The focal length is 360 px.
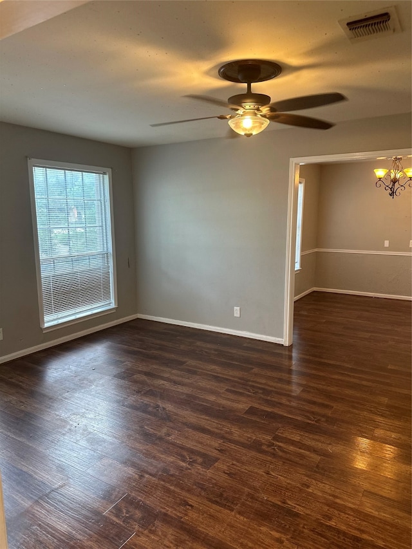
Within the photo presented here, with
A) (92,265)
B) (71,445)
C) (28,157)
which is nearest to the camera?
(71,445)

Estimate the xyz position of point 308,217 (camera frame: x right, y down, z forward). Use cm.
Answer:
(194, -109, 678)

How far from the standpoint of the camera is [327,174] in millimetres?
7031

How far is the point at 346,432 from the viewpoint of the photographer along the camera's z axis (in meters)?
2.59

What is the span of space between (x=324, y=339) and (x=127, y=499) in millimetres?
3232

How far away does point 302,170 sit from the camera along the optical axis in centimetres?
628

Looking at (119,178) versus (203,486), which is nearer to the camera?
(203,486)

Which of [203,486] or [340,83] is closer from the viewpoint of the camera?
[203,486]

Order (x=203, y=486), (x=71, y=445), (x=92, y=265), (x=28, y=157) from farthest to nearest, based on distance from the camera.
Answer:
(x=92, y=265) → (x=28, y=157) → (x=71, y=445) → (x=203, y=486)

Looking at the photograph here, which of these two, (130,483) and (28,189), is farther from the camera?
(28,189)

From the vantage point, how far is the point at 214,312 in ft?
15.8

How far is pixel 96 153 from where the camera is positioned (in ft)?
15.1

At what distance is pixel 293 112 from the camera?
10.6 ft

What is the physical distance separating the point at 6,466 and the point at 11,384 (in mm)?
1215

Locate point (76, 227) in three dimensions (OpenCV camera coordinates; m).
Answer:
(-1.62, -0.59, 4.48)

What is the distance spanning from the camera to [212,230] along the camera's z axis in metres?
4.66

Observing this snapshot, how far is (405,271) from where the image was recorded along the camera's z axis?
6.47 metres

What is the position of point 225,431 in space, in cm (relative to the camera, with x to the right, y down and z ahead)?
(14, 115, 261)

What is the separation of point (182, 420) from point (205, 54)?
98.4 inches

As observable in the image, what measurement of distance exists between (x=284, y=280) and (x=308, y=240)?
2978 millimetres

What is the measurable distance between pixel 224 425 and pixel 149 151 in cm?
378

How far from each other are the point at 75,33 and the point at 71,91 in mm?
946

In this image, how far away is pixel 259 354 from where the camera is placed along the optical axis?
13.2ft
